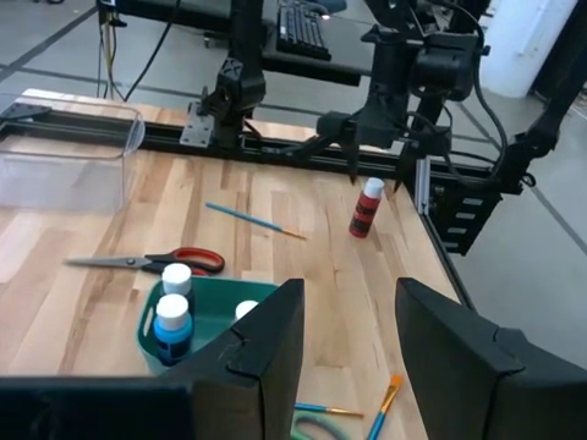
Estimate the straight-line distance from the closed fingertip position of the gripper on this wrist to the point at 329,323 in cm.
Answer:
41.1

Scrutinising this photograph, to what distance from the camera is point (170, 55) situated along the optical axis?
3444 mm

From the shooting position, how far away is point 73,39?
11.335 feet

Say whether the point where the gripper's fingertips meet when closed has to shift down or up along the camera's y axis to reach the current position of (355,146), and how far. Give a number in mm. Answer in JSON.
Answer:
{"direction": "up", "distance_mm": 127}

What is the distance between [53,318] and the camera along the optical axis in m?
0.447

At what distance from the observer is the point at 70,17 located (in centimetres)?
382.3

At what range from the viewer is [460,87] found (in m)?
0.468

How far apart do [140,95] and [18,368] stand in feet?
9.011

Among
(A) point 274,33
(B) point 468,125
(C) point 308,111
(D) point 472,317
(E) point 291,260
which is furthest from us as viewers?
(B) point 468,125

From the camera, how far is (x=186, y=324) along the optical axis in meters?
0.372

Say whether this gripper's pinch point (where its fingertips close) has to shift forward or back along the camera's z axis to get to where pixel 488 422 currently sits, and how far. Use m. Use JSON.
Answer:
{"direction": "back", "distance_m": 0.049}

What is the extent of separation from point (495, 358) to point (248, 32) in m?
0.657

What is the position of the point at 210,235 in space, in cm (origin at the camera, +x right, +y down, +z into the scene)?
(-12.0, 2.3, 59.0)

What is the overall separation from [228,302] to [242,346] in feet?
1.342

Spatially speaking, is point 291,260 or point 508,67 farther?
point 508,67

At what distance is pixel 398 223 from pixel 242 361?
26.02 inches

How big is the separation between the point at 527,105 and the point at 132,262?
442.4cm

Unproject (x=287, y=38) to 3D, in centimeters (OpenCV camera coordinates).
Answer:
(-1.4, -51.1, 111.7)

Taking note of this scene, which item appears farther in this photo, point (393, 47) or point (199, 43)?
point (199, 43)

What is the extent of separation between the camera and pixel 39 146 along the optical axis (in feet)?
2.262

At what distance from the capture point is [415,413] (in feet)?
1.392

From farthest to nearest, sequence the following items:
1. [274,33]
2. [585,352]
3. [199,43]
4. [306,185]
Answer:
1. [199,43]
2. [585,352]
3. [274,33]
4. [306,185]

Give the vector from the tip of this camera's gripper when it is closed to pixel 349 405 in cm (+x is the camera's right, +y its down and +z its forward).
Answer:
(4.4, 18.0, 31.3)

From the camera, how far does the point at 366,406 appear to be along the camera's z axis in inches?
16.65

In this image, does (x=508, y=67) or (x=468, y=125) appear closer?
(x=468, y=125)

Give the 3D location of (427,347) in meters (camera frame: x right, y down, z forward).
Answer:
(0.028, 0.027, 0.082)

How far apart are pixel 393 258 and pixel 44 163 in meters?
0.510
